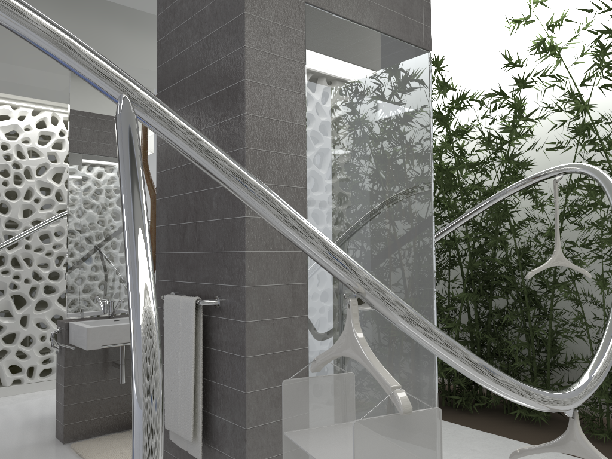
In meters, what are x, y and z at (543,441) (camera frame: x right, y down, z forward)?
(1.90, 1.70, 4.24)

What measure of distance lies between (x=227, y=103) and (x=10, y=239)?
365cm

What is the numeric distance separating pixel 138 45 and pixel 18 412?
415cm

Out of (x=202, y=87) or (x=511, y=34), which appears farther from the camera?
(x=511, y=34)

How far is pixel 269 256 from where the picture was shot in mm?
2096

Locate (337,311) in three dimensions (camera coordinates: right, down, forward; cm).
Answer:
(14, 36, 232)

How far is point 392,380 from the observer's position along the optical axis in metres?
1.05

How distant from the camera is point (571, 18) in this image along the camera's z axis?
516 cm

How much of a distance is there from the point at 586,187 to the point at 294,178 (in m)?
3.20

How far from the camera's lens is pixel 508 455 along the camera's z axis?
385cm

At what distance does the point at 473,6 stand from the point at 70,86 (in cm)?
442

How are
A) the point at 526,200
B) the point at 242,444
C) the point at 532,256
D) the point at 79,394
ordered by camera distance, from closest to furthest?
the point at 242,444 → the point at 79,394 → the point at 532,256 → the point at 526,200

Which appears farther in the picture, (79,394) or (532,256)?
(532,256)

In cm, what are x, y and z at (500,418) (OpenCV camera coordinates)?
(179, 173, 487)

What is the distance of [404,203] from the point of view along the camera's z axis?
265 centimetres

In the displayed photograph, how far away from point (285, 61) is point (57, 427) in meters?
3.19

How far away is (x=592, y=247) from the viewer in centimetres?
496

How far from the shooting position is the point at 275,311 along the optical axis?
6.90ft

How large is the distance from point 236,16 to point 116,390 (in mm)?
2993

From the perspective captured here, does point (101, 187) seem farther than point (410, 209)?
Yes

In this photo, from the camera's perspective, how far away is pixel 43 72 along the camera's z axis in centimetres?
558

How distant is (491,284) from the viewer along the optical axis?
514 centimetres

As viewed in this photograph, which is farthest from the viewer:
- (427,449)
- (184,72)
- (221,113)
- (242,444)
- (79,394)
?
(79,394)
